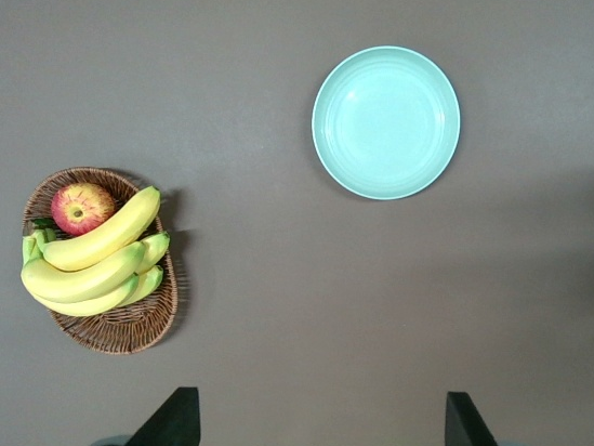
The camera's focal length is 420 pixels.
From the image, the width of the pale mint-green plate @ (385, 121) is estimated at 20cm.
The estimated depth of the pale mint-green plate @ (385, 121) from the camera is 58cm.
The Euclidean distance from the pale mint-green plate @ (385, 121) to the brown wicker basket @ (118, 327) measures 51cm.
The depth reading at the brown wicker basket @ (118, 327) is 64cm.
